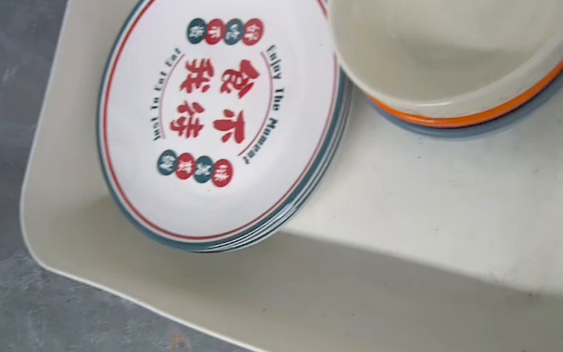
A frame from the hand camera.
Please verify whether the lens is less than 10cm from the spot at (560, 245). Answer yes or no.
No
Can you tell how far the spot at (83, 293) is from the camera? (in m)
0.373m
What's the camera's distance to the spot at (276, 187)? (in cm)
26.5cm
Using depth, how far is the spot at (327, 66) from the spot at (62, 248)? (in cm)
21.8cm
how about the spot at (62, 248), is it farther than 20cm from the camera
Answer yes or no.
Yes
